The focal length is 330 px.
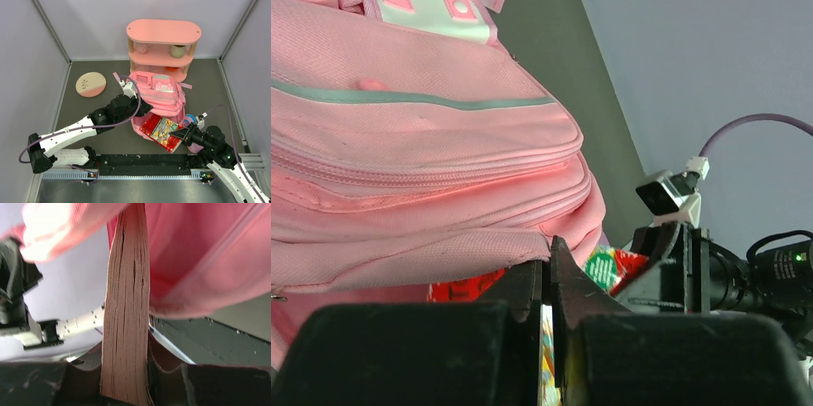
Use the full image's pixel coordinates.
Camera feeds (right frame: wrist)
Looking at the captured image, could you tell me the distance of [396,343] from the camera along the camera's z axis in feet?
0.105

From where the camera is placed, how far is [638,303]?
278 millimetres

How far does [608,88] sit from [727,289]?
47.1 cm

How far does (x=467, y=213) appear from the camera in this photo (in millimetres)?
142

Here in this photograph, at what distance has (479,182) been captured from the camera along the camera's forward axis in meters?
0.153

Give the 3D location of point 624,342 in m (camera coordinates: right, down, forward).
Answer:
(0.008, 0.013, 0.032)

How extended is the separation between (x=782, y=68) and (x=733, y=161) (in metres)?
0.168

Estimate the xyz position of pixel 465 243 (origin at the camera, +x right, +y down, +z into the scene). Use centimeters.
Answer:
(-2.8, 1.4, 11.5)

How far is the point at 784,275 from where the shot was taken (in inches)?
11.42

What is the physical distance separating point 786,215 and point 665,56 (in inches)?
14.40

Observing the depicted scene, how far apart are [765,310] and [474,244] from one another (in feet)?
1.090

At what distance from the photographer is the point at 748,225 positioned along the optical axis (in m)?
0.642

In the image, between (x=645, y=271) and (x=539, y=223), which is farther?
(x=645, y=271)

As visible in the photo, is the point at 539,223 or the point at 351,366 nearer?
the point at 351,366

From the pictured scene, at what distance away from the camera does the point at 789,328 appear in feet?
1.069

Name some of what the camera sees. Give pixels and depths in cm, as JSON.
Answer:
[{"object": "book", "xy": [613, 265], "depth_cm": 28.6}]

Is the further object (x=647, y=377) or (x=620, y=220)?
(x=620, y=220)

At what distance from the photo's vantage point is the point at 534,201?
0.161 meters
